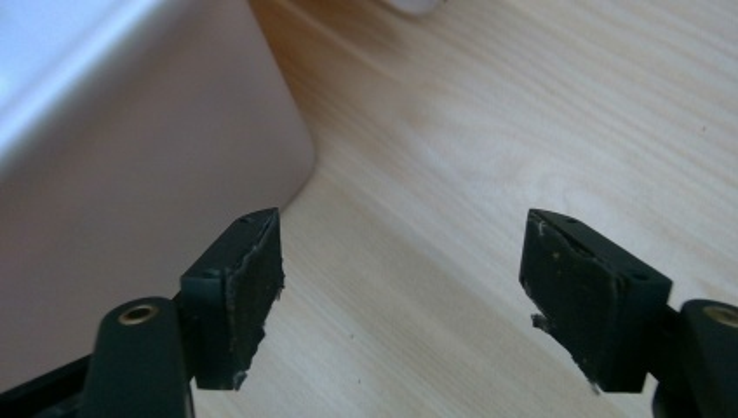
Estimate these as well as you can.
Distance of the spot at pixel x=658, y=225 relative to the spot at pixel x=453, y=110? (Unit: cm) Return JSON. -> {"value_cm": 11.2}
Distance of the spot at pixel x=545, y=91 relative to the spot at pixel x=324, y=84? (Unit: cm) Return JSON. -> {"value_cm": 11.8}
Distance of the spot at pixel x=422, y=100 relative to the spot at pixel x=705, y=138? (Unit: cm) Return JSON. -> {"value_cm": 14.1}
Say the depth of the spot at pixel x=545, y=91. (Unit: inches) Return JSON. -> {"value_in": 7.8}
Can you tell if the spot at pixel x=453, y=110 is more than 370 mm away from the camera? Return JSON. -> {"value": false}
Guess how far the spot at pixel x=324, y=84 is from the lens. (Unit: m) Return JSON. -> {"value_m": 0.208}
